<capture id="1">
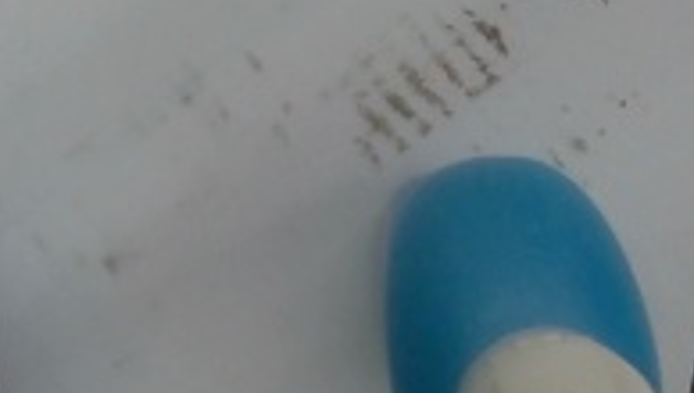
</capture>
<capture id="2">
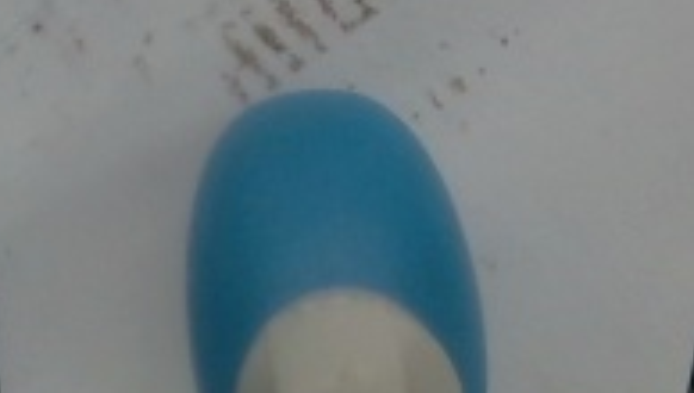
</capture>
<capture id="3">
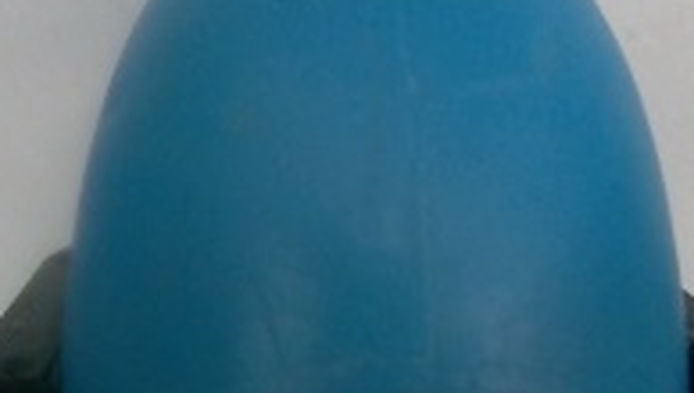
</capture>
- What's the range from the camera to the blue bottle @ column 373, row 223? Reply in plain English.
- 7.0 centimetres.
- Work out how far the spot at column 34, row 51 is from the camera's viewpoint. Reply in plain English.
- Its depth is about 24.4 centimetres.
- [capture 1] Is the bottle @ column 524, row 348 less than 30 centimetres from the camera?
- yes
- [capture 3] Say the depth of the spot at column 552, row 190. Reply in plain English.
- Looks like 7.6 centimetres.
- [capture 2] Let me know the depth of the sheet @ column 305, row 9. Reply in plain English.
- Estimated at 29.0 centimetres.
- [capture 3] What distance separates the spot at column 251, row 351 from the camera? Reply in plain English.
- That's 6.7 centimetres.
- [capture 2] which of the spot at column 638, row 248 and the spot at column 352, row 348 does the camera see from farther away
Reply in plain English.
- The spot at column 638, row 248 is farther.
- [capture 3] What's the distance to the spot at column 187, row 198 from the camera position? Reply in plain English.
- 7.2 centimetres, roughly.
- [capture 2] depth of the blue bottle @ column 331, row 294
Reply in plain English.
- The depth is 11.7 centimetres.
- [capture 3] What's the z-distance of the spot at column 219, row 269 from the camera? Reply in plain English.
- 6.9 centimetres or so.
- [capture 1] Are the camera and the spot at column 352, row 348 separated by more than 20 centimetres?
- yes
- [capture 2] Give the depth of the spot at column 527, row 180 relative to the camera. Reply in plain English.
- I'd say 30.0 centimetres.
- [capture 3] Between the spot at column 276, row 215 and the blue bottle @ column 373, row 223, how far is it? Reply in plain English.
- It comes to 0.9 centimetres.
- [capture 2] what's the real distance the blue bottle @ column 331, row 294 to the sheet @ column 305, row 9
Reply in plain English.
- Estimated: 19.2 centimetres.
